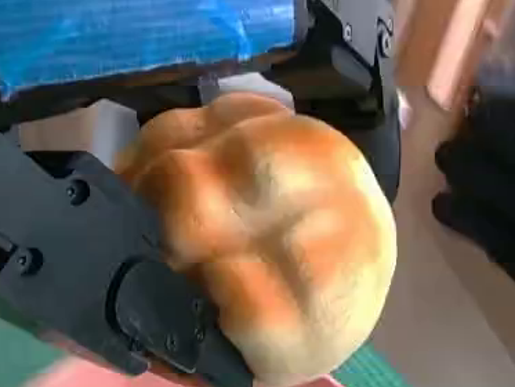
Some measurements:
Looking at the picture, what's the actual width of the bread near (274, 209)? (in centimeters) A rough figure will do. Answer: roughly 4cm
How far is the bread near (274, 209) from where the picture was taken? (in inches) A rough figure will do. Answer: The camera is 4in from the bread near (274, 209).
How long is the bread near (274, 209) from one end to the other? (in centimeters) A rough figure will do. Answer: Best guess, 7cm.
